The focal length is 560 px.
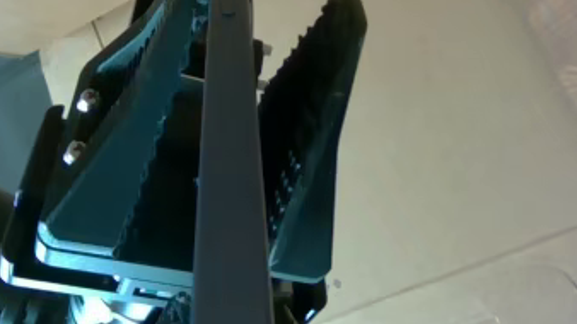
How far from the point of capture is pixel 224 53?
98 millimetres

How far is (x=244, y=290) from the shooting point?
0.069 meters

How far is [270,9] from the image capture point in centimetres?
90.8

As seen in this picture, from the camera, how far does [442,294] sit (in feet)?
2.941

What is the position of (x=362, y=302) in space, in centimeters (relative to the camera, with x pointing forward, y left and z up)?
(91.5, -11.6, -22.3)

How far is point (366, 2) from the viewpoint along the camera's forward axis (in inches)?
35.10

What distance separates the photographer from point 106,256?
0.148 meters

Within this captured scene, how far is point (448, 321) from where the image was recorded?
0.898 m

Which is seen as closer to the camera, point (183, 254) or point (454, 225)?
point (183, 254)

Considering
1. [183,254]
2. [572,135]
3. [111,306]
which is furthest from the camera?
[572,135]

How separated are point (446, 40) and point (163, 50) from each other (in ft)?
2.678

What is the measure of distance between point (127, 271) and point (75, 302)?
0.257ft

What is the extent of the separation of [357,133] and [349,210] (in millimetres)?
124

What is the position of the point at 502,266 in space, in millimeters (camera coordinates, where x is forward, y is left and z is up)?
(881, -323, -158)

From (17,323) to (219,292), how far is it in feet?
0.665

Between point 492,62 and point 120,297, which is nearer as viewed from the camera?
point 120,297

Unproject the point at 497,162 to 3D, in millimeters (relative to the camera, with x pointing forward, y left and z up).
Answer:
(873, -316, 0)

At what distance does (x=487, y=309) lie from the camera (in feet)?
2.916

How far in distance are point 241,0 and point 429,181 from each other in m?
0.815

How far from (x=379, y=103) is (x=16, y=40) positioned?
0.581 m

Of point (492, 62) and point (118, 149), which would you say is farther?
point (492, 62)

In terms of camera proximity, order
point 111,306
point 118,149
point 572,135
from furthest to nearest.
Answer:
point 572,135
point 111,306
point 118,149

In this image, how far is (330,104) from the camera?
5.54 inches
